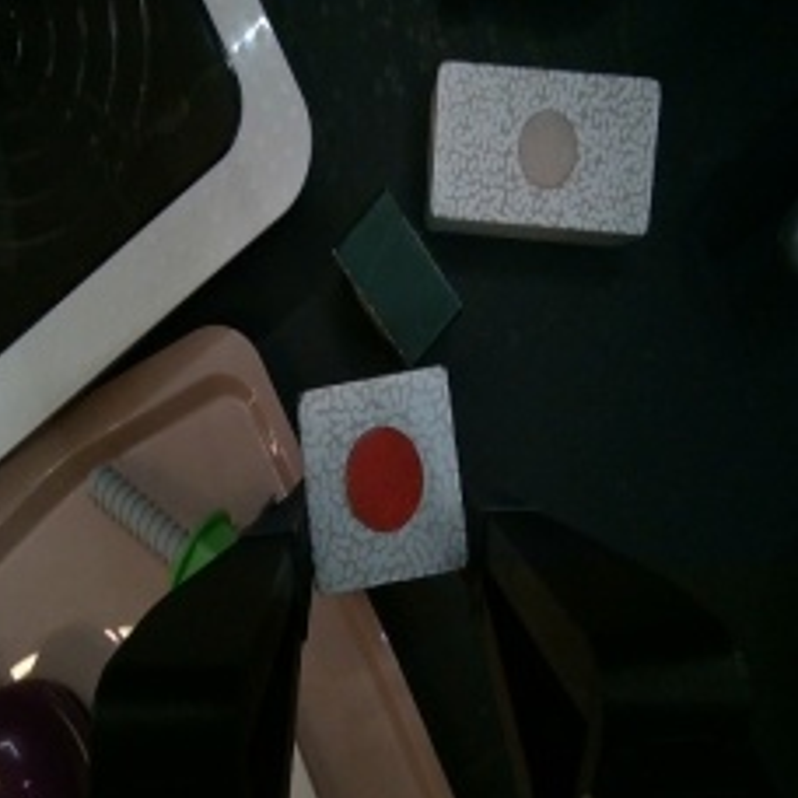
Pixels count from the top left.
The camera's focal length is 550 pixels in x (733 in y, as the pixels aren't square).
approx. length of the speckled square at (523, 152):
3 inches
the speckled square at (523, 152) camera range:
7 inches
